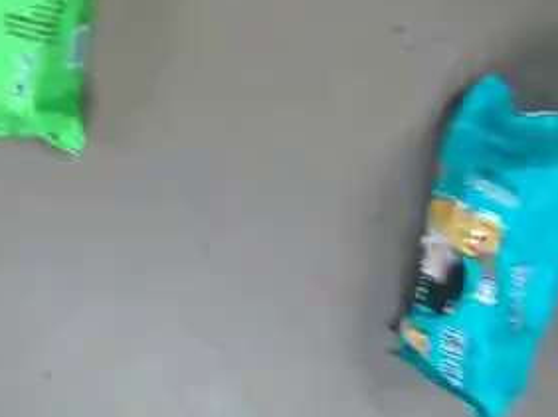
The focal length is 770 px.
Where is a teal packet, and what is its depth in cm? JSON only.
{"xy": [515, 168], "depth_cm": 25.8}
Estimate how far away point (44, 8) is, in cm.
25.9
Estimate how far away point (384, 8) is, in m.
0.287
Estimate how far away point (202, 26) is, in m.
0.292
